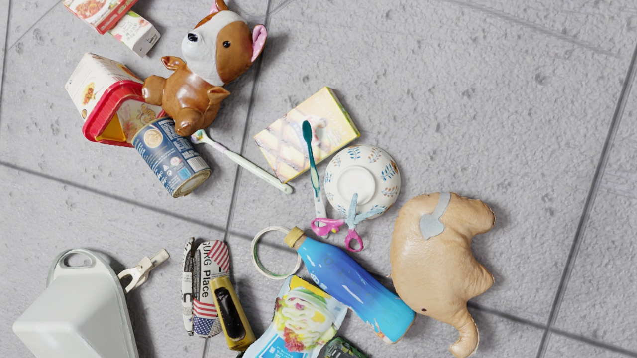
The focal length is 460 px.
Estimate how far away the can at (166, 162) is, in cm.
72.6
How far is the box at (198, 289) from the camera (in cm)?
74.9
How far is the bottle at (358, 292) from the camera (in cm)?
67.3
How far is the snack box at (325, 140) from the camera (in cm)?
68.5
